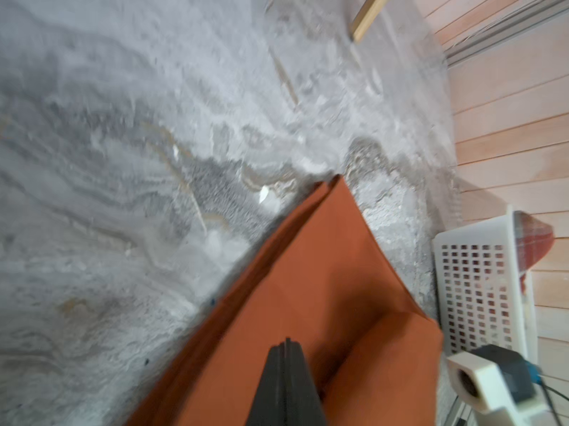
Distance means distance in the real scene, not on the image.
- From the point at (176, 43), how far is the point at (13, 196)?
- 4.0 inches.
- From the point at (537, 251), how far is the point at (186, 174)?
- 17.2 inches.
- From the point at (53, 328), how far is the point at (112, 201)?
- 2.0 inches.
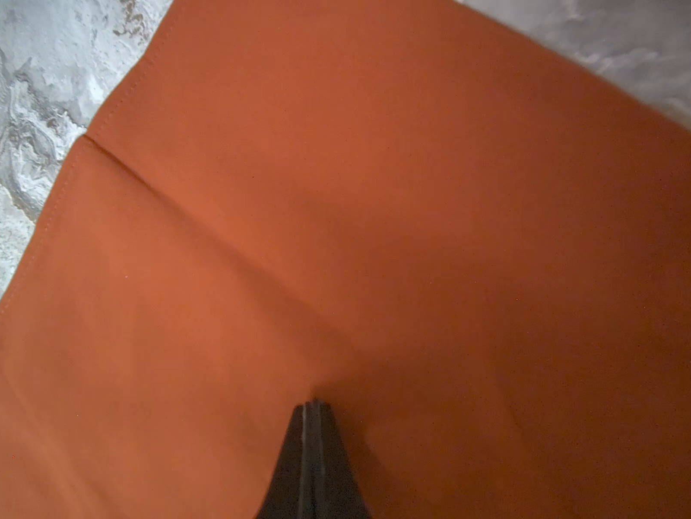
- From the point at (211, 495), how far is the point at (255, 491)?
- 0.7 inches.
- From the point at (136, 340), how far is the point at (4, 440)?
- 3.6 inches.
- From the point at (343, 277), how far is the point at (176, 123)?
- 3.8 inches.
